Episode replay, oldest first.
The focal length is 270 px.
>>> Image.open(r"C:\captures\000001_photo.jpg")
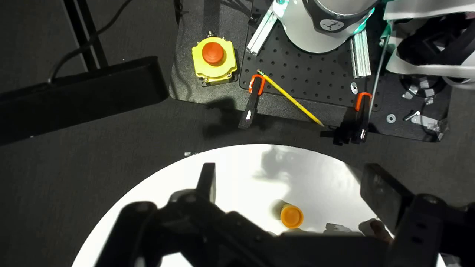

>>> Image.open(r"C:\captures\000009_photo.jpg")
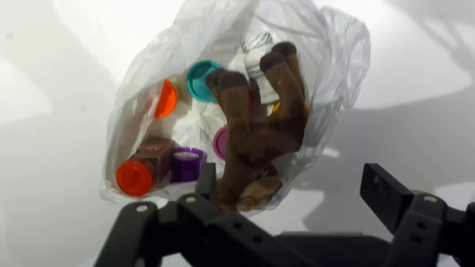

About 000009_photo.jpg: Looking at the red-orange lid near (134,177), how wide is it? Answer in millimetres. 45
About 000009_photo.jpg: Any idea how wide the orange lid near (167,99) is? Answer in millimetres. 23
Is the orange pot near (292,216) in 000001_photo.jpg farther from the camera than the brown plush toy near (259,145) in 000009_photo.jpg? Yes
